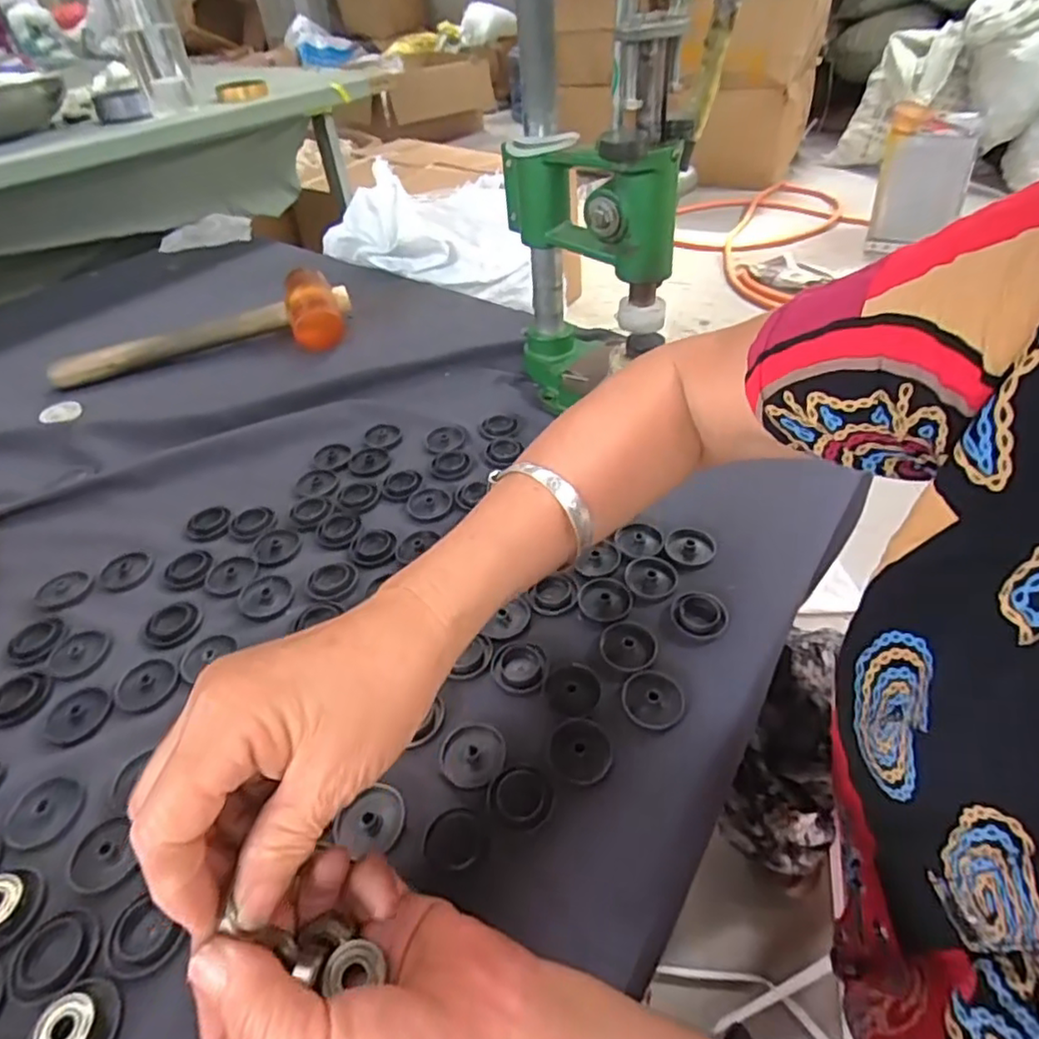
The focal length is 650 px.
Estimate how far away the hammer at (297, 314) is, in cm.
71.4
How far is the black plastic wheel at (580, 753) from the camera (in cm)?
34.0
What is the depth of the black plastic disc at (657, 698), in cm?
36.6
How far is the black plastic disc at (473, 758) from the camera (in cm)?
34.1
